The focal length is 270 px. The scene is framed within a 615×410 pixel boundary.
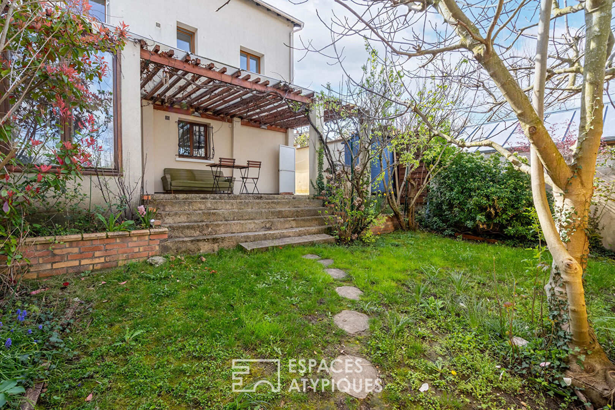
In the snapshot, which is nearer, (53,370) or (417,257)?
(53,370)

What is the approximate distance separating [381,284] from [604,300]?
221cm

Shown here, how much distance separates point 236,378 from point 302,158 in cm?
1433

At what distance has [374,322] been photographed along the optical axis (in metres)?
2.25

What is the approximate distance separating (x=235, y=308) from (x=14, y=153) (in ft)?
7.92

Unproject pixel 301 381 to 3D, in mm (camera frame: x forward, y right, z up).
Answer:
(1597, -33, -1060)

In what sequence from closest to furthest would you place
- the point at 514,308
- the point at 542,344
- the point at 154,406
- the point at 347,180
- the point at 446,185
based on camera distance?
the point at 154,406 < the point at 542,344 < the point at 514,308 < the point at 347,180 < the point at 446,185

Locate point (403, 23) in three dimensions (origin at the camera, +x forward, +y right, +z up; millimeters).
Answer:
(2176, 783, 1481)

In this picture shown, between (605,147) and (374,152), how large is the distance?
13.3ft

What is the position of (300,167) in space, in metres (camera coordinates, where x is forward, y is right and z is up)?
(16.05, -0.45, 2.25)

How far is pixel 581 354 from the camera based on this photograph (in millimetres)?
1545

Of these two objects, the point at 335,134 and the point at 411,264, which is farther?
the point at 335,134

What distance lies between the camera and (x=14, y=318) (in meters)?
1.93

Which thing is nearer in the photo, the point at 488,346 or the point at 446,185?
the point at 488,346

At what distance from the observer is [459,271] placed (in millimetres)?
3504

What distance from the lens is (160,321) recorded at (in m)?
2.11

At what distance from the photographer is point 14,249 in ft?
7.40

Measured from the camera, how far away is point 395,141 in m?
5.38

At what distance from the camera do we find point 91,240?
312cm

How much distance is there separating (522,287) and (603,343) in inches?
41.2

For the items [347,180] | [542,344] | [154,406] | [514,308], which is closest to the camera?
[154,406]

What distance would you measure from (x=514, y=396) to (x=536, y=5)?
305 cm

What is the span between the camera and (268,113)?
8078 millimetres
